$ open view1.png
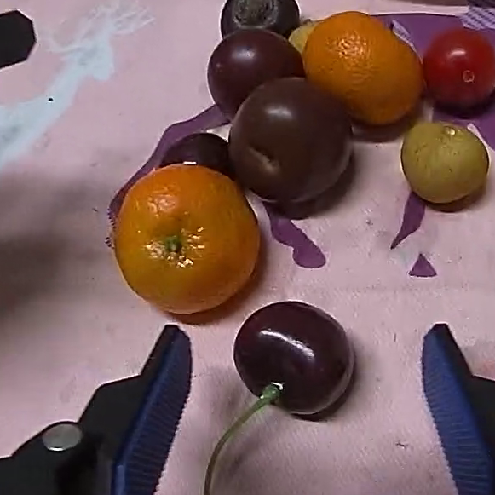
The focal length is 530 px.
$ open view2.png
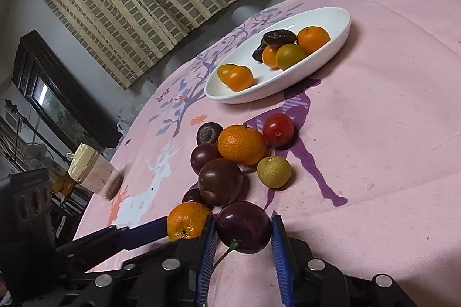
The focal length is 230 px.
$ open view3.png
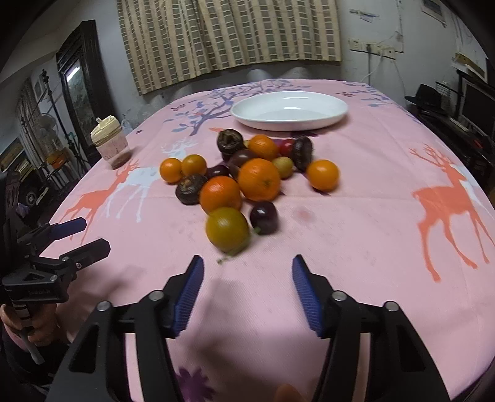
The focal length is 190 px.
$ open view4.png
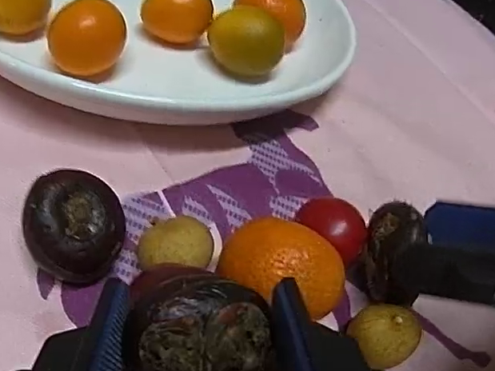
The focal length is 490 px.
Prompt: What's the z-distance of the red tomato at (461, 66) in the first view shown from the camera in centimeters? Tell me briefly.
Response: 17 centimetres.

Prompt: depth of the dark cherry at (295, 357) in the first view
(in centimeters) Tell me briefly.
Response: That's 12 centimetres.

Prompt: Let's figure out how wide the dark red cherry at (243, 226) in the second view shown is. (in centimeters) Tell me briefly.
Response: That'd be about 3 centimetres.

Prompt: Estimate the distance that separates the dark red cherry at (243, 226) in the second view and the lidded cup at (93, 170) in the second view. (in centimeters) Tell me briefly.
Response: I get 42 centimetres.

